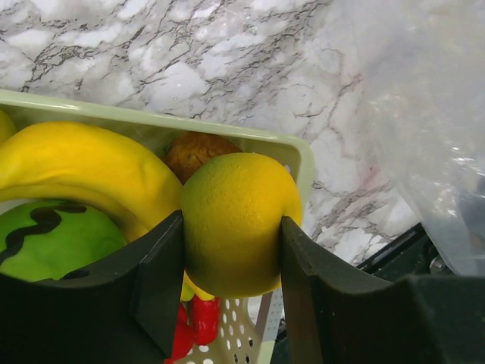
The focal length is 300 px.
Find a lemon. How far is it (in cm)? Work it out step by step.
Location: (236, 199)
Opposite edges: (237, 153), (248, 295)
Size in the image = sqrt((248 - 237)**2 + (295 - 153)**2) = 142 px
Physical size ~ 6.6 cm
Depth = focal length * physical size / size in the image = 300 * 6.6 / 142 = 13.9 cm
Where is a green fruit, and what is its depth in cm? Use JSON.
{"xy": [49, 238], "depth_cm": 13.4}
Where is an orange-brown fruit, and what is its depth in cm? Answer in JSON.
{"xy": [192, 148], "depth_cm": 19.5}
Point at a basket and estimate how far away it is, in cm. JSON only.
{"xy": [243, 343], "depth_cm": 23.2}
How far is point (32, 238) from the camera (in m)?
0.132
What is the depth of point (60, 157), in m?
0.138
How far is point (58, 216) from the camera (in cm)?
14.4
